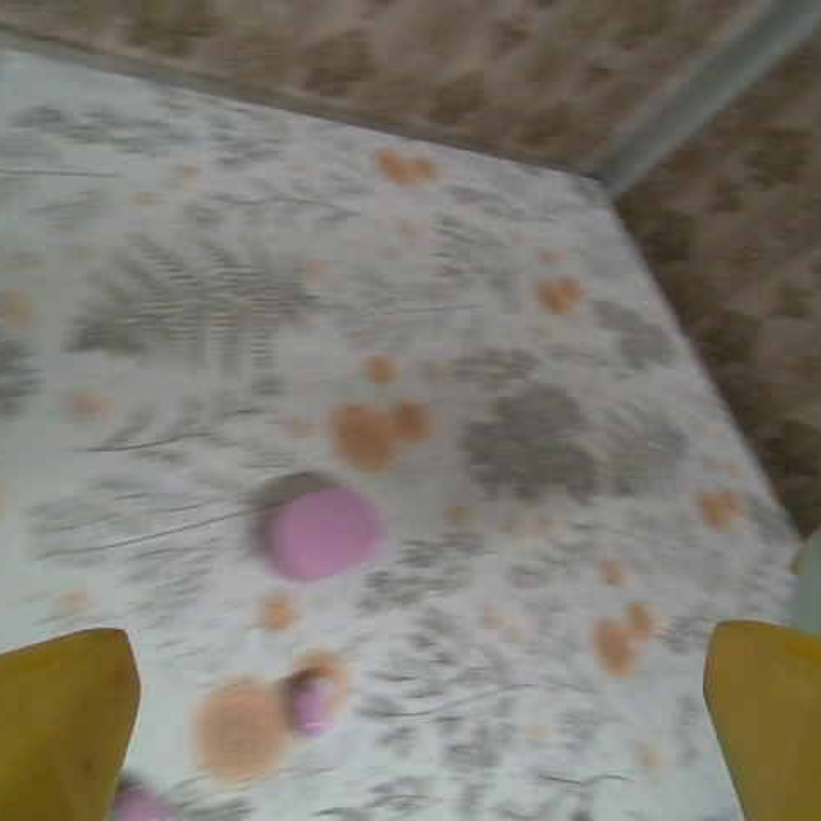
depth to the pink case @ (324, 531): 32.7 centimeters.
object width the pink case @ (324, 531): 4.0 centimeters.
